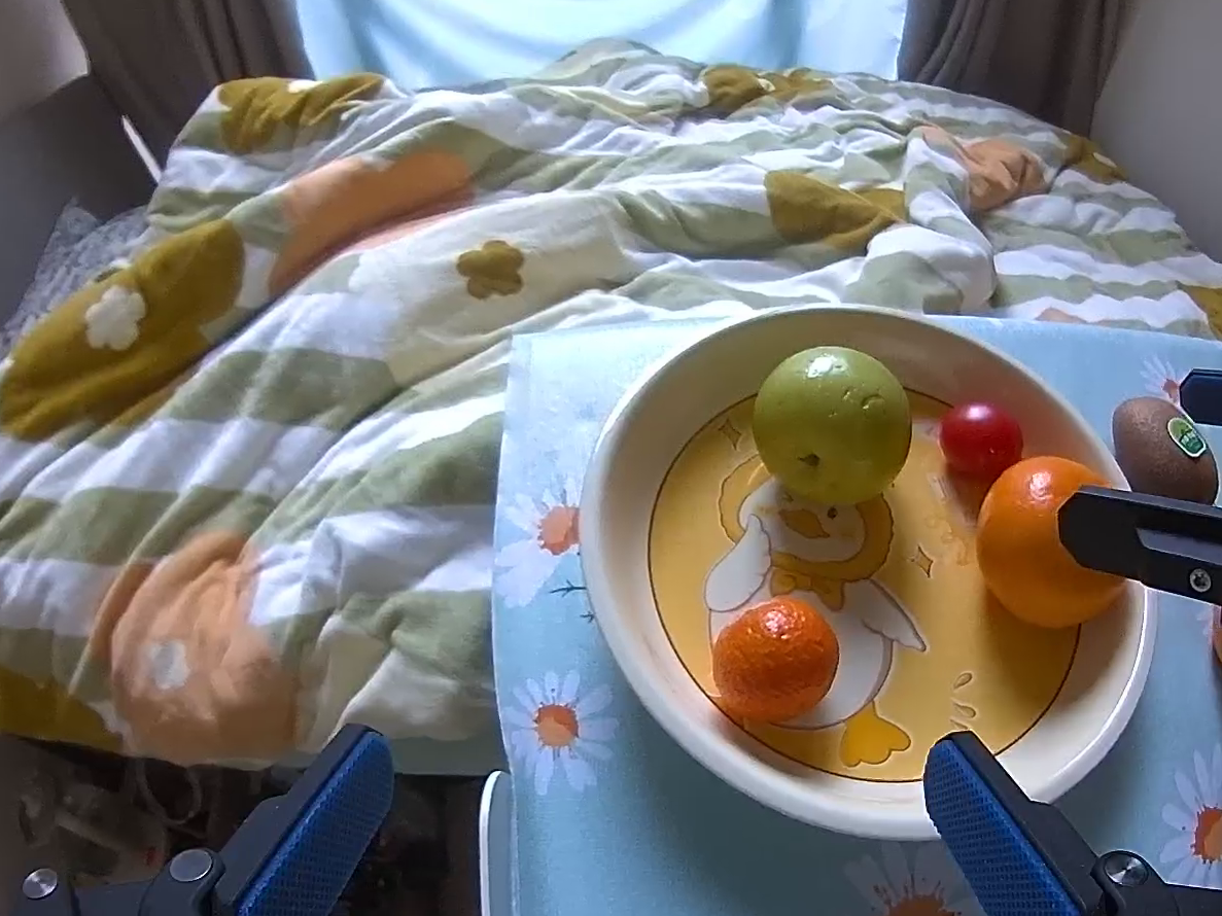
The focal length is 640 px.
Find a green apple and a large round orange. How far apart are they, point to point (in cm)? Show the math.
Green apple: at (829, 415), depth ~ 18.5 cm
Large round orange: at (1028, 568), depth ~ 17.1 cm
Gap across the image ~ 7.7 cm
Depth gap = 18.5 - 17.1 = 1.4 cm
Total distance = sqrt(gap across the image**2 + depth gap**2) = sqrt(7.7**2 + 1.4**2) = 7.8 cm
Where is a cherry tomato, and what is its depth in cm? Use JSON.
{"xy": [977, 433], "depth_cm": 21.1}
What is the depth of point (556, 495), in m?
0.237
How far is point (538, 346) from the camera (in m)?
0.282
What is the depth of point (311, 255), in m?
0.563
